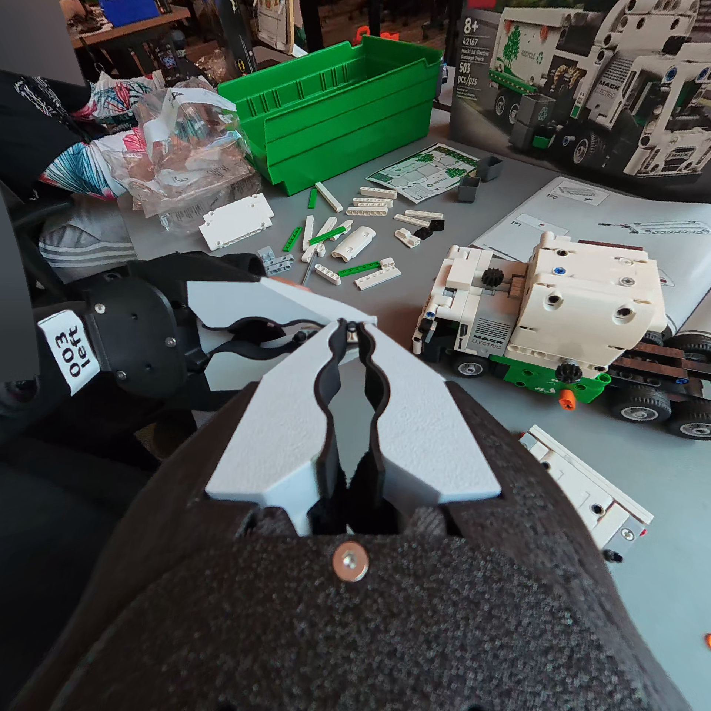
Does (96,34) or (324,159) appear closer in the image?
(324,159)

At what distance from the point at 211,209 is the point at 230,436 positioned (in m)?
0.473

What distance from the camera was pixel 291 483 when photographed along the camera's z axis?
66 millimetres

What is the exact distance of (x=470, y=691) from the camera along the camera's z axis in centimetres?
3.8

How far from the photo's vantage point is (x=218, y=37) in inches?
41.58

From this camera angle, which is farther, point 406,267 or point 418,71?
point 418,71

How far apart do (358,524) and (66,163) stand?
0.922 meters

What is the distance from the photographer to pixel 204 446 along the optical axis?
2.92 inches

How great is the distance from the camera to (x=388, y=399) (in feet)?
0.289

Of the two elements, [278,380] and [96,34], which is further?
[96,34]

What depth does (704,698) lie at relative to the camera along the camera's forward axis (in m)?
0.140

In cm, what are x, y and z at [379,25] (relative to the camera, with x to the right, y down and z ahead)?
(20.9, -288.5, 261.0)

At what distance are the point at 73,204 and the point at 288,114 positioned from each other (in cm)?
73.3

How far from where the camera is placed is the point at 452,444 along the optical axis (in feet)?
0.245

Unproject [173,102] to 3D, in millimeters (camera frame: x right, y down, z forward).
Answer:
(-250, -348, 410)

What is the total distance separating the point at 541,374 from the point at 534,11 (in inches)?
16.05

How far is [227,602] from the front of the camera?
0.045 m
